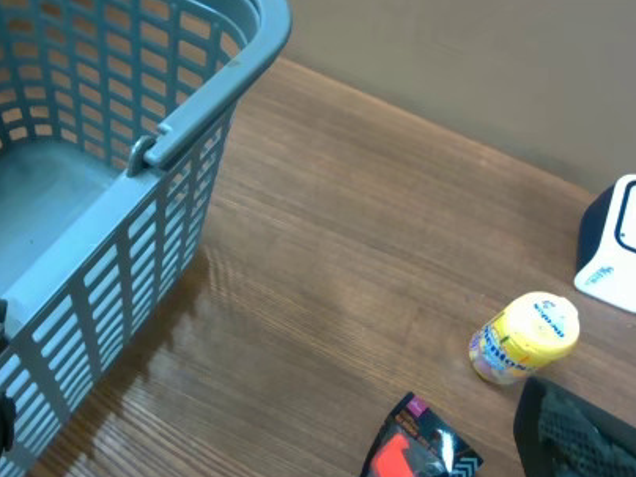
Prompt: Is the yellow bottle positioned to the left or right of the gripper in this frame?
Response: right

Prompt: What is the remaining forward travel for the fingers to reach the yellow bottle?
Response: 271 mm

